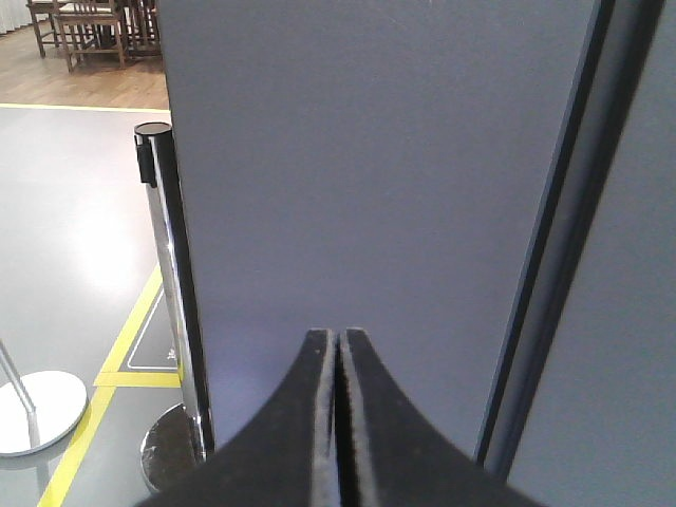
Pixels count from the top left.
<question>Can you tell how far point (336,60) is from the camera (centimetres)?</question>
<answer>45.6</answer>
<question>Tell me: point (31,281) or point (329,87), which is nearer the camera?</question>
<answer>point (329,87)</answer>
<question>Estimate the real-world distance between point (329,87) and point (189,407). (in centimetres)</question>
<answer>101.7</answer>
<question>Could you check which is nearer to the camera, point (111,307) or point (236,350)?</question>
<answer>point (236,350)</answer>
